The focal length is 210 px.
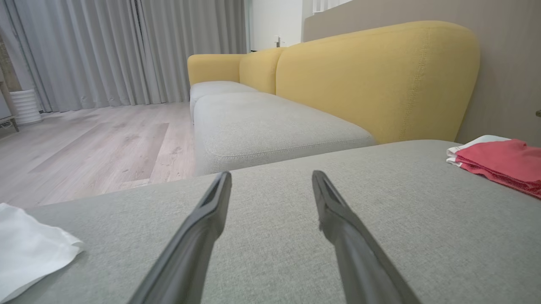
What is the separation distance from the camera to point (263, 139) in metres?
0.58

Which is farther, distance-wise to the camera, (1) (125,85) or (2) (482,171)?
(1) (125,85)

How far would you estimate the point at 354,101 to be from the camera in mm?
801

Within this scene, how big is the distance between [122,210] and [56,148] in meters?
1.90

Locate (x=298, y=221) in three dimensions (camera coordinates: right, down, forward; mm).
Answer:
(30, 64, 221)

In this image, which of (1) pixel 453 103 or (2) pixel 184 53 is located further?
(2) pixel 184 53

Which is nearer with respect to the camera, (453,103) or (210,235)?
(210,235)

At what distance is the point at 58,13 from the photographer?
239.3 centimetres

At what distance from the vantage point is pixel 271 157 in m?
0.55

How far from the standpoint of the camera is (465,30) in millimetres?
592

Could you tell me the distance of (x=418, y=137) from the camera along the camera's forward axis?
654mm

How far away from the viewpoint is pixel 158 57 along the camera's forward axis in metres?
2.97

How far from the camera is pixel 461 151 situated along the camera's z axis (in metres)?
0.36

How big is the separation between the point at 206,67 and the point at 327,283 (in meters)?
2.72

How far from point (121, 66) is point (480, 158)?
12.295ft

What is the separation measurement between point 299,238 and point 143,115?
276.2 centimetres

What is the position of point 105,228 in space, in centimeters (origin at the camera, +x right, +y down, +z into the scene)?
(-17.8, 7.3, 21.7)
